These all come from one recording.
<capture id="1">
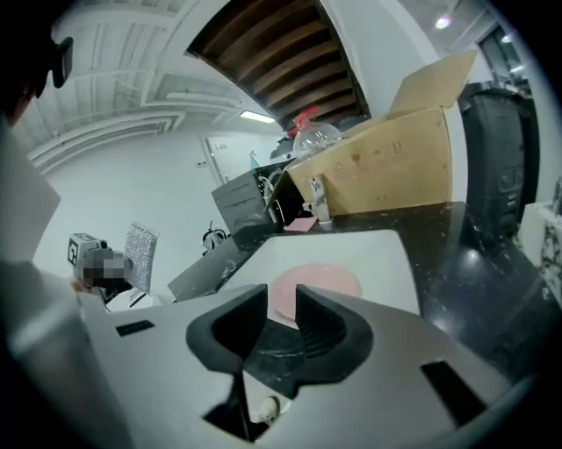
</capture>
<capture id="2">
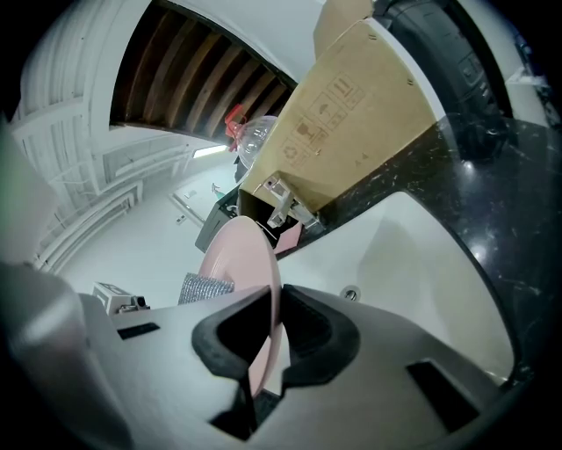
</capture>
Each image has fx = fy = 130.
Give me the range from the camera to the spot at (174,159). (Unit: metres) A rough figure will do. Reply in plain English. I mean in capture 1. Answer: From the look of it, the spot at (174,159) is 1.74m from the camera.
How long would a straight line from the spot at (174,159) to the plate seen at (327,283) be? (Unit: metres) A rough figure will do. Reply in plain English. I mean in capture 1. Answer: A string stretched from the spot at (174,159) to the plate seen at (327,283) would measure 2.63m.
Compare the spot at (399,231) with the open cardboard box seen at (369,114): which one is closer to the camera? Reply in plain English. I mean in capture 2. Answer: Looking at the spot at (399,231) and the open cardboard box seen at (369,114), the camera sits closer to the spot at (399,231).
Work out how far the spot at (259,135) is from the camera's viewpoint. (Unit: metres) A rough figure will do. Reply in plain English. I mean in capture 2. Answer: The depth of the spot at (259,135) is 0.44m.
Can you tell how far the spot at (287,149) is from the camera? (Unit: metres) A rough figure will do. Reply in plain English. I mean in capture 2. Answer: The estimated depth of the spot at (287,149) from the camera is 0.29m.
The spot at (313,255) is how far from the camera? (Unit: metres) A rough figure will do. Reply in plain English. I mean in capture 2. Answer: The depth of the spot at (313,255) is 0.28m.
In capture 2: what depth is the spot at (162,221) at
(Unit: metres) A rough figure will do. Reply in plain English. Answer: The distance between the lens and the spot at (162,221) is 1.81m.
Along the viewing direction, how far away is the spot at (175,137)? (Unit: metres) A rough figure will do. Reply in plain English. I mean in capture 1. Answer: The spot at (175,137) sits 1.73m from the camera.
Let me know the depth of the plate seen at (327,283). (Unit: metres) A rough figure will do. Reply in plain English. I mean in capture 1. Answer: From where the picture was taken, the plate seen at (327,283) is about 0.24m away.
